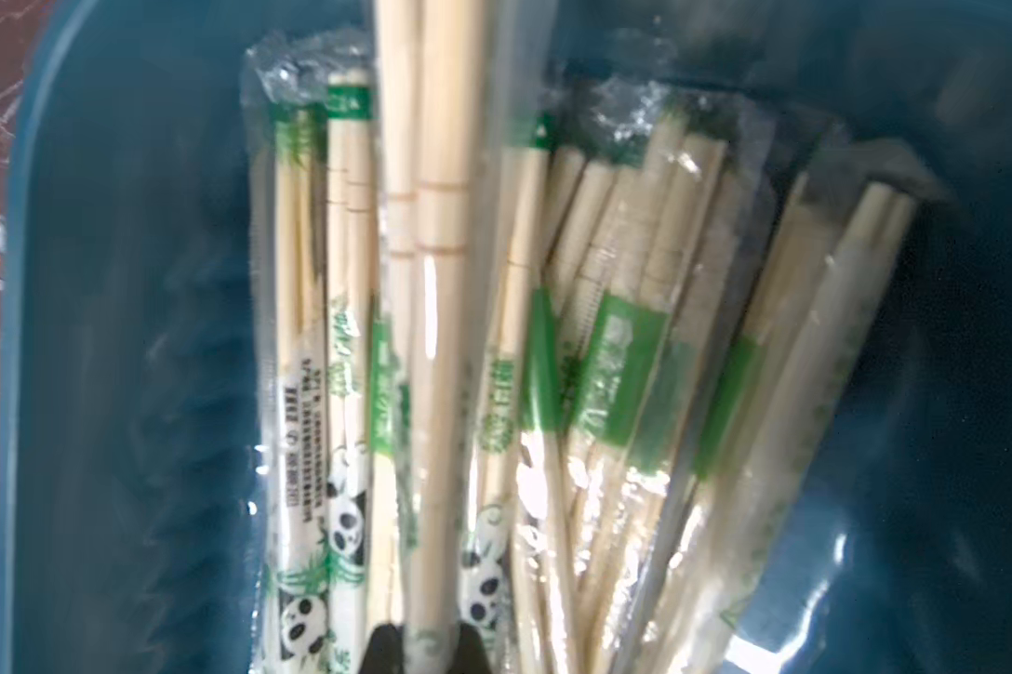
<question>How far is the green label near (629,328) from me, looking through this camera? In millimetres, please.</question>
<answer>About 120 millimetres.</answer>
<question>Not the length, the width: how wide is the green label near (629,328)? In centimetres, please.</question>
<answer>About 1.3 centimetres.</answer>
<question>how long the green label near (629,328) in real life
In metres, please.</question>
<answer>About 0.026 metres.</answer>
